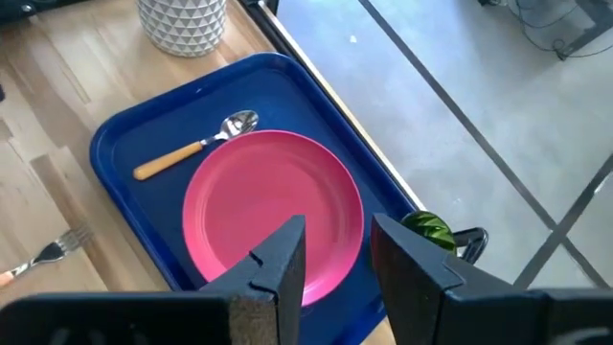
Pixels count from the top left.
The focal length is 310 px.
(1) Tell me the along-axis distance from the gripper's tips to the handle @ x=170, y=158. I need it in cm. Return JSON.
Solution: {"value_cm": 32.5}
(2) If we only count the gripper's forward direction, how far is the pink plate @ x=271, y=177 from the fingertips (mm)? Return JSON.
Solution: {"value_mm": 346}
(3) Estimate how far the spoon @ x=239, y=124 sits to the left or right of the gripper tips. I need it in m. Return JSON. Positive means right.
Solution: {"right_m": -0.124}
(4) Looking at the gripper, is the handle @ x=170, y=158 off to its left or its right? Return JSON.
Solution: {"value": "left"}
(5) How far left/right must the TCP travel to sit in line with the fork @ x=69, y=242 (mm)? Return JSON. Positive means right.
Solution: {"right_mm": -314}
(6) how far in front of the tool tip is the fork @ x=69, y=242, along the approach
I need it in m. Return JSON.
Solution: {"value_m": 0.232}
